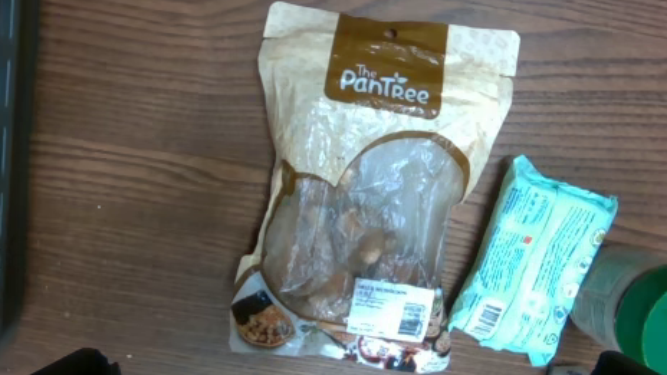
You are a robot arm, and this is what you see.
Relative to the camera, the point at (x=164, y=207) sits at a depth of 31.1 cm.
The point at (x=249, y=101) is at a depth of 30.8 cm.
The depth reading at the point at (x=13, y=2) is 26.0 cm.
